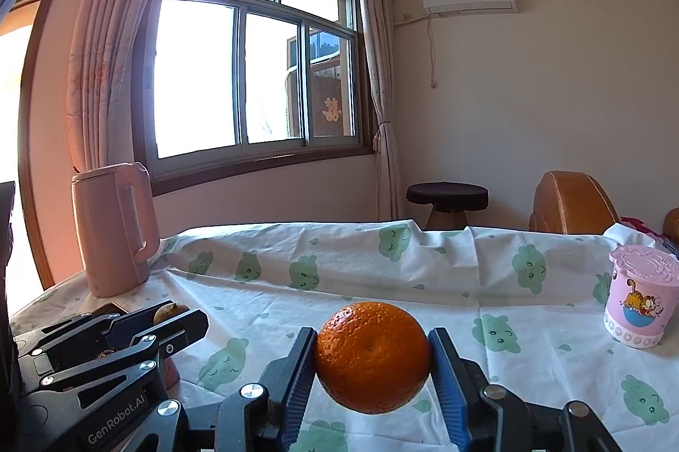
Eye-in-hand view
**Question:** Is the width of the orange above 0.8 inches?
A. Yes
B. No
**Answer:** A

